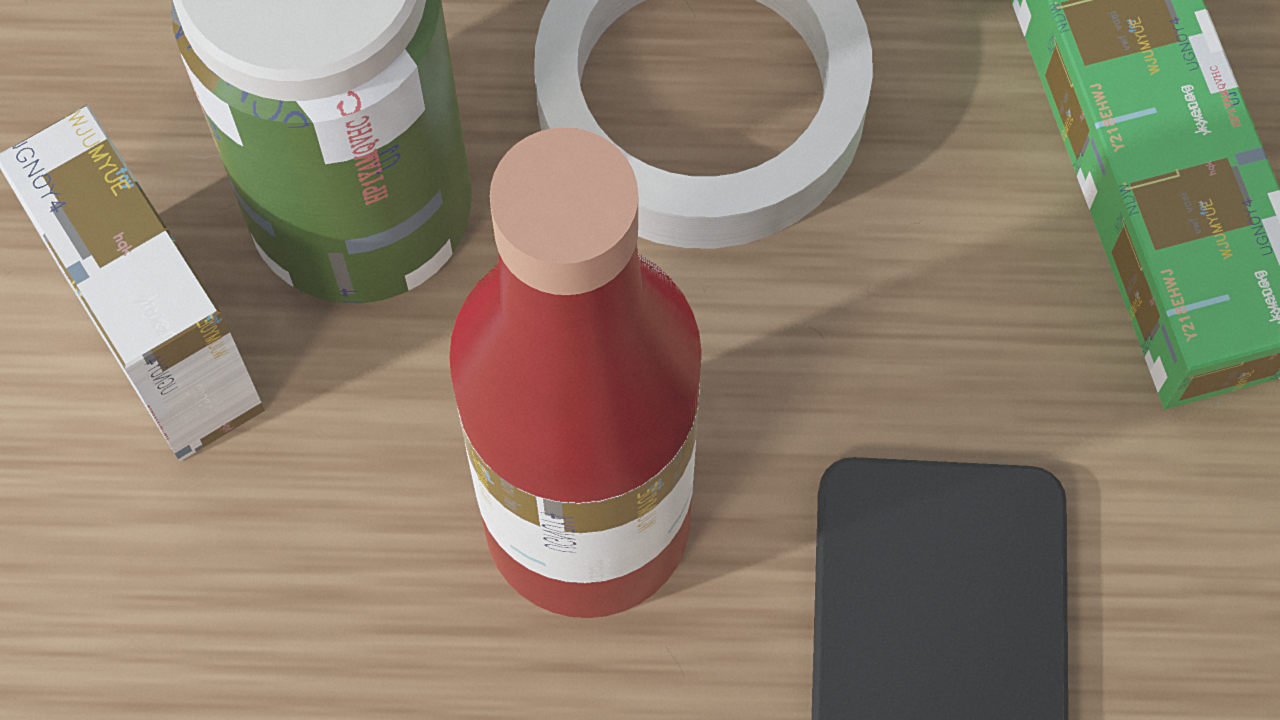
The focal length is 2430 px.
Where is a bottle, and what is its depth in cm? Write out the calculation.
Pixel: (577, 384)
Edges: (450, 364), (699, 381)
Apparent span = √((699 - 450)² + (381 - 364)²) = 250 px
Physical span ≈ 5.8 cm
Depth = focal length × physical span / apparent span = 2430 × 5.8 / 250 = 56.4 cm
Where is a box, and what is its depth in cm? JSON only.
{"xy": [133, 281], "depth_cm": 64.4}
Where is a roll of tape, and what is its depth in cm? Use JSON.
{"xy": [745, 192], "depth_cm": 71.6}
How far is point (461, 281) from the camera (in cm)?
73.2
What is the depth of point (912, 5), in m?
0.764
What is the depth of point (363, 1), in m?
0.596
